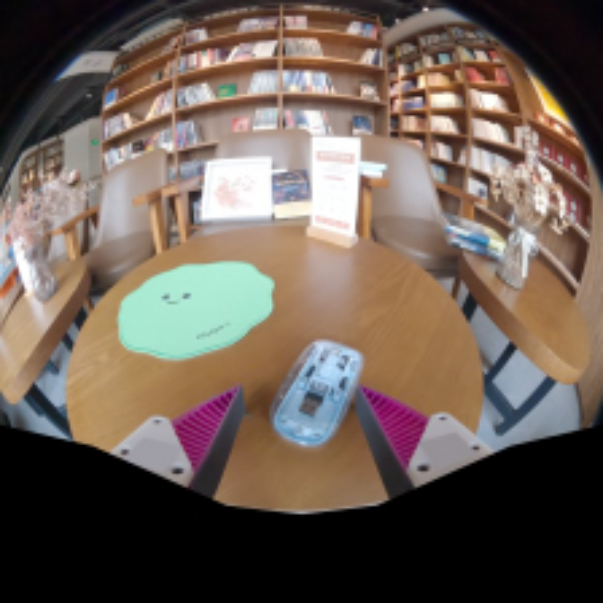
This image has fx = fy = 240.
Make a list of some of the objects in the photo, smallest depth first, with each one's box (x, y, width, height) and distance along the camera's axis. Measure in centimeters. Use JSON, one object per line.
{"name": "green mouse pad", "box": [118, 261, 157, 100], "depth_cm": 29.6}
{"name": "white sign with wooden base", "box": [307, 137, 54, 111], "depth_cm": 38.5}
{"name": "brown leather chair", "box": [57, 148, 110, 145], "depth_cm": 85.5}
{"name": "white framed picture", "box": [202, 156, 70, 65], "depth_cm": 88.8}
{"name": "dark blue book", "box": [272, 170, 40, 48], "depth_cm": 90.3}
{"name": "brown leather chair", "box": [191, 129, 121, 108], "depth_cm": 92.1}
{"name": "brown leather chair", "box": [361, 135, 99, 142], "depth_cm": 101.8}
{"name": "dark blue book", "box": [353, 116, 21, 19], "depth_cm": 157.1}

